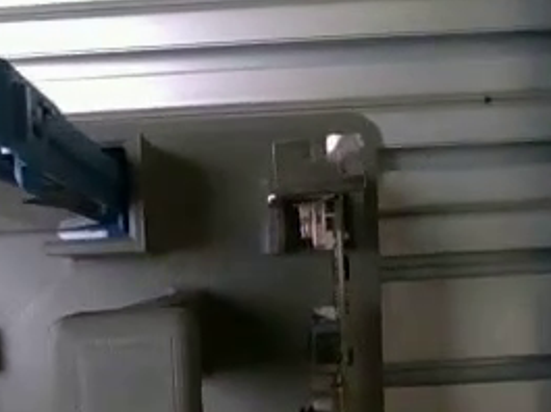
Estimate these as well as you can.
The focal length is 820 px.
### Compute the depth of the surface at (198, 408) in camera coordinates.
~16.1 cm

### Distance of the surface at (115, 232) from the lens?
~26.6 cm

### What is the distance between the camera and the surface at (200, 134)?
~30.3 cm

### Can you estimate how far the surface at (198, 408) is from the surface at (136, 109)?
~17.1 cm

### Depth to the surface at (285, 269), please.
~29.8 cm

